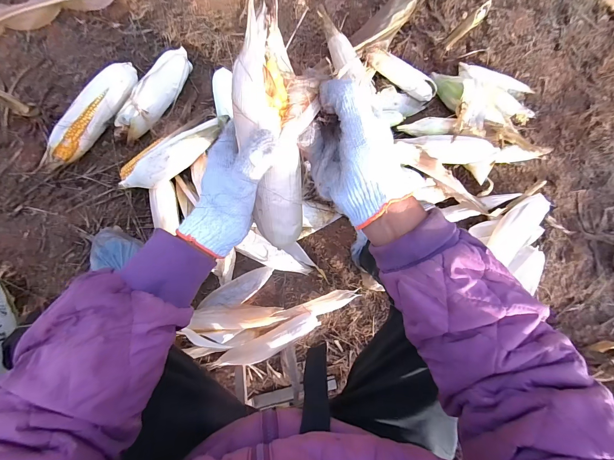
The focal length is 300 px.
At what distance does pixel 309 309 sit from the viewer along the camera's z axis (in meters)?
0.683

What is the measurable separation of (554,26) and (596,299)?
2.462 ft

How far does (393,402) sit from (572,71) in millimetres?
983

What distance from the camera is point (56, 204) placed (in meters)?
0.655

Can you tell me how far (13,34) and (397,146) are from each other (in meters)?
0.858

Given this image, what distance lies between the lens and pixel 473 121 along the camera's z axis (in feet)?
2.251

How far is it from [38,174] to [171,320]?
65.1cm

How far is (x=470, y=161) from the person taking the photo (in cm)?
69.6

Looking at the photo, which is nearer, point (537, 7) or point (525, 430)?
point (525, 430)

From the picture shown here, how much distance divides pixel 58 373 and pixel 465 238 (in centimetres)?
33.5

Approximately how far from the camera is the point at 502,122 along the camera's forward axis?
2.360ft

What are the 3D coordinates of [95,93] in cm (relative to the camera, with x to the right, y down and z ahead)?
(-44.7, -28.9, 63.1)

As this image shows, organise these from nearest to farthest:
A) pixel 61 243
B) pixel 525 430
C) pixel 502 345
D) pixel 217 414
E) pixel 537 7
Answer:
1. pixel 525 430
2. pixel 502 345
3. pixel 217 414
4. pixel 61 243
5. pixel 537 7

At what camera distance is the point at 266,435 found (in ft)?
1.016

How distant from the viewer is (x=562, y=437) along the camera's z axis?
0.620 ft

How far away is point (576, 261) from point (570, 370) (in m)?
0.810

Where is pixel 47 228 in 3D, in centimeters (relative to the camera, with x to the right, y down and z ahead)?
(-56.8, -0.3, 65.4)

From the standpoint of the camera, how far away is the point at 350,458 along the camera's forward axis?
0.706 feet

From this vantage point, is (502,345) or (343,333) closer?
(502,345)

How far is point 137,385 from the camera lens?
24.7cm

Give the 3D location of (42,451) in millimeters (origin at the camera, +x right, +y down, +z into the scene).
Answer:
(-178, 149, 201)

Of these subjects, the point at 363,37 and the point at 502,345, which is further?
the point at 363,37

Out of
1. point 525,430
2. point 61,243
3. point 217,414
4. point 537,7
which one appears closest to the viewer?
point 525,430
